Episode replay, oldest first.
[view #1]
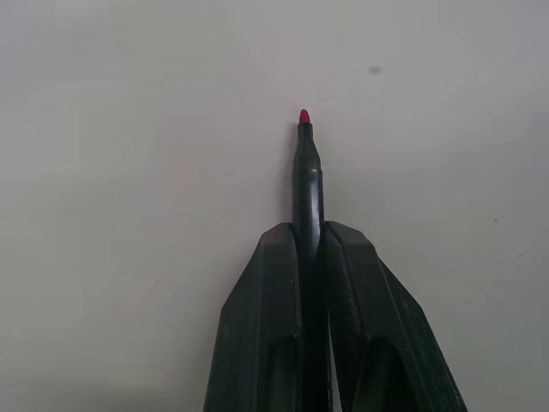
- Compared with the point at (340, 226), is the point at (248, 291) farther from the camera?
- no
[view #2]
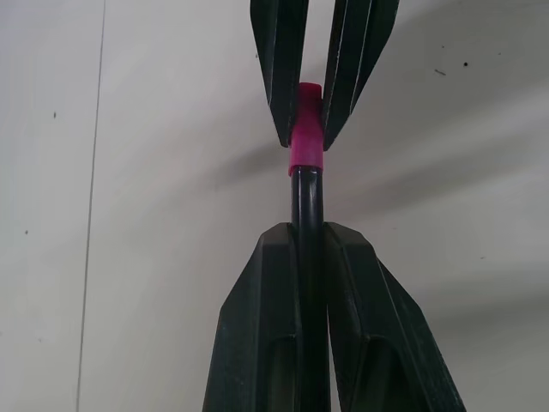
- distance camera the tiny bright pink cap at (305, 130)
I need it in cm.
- ~10 centimetres
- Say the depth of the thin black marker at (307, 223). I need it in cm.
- ~9 centimetres
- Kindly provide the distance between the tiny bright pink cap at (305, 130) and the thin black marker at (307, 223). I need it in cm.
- ~3 centimetres
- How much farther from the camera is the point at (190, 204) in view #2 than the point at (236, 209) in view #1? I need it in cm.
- 8 centimetres
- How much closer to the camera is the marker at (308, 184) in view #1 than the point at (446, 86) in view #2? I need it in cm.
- 5 centimetres
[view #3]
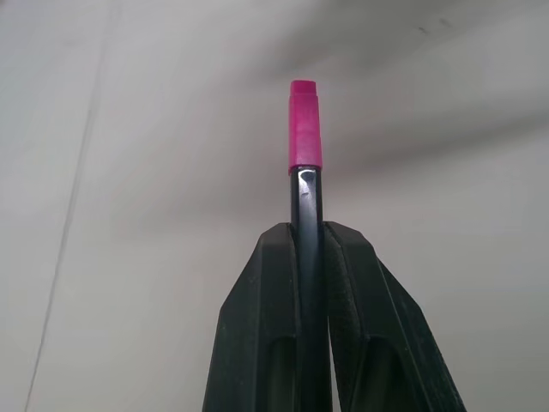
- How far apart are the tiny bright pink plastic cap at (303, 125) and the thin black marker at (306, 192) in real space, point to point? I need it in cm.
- ~2 centimetres
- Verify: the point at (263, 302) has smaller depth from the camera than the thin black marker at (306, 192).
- yes
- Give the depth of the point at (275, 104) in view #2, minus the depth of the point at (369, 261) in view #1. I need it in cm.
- 3 centimetres
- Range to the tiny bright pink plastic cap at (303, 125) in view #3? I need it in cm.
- ~11 centimetres
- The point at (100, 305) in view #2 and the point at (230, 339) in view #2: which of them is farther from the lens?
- the point at (100, 305) in view #2
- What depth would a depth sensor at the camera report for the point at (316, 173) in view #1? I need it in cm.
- ~10 centimetres
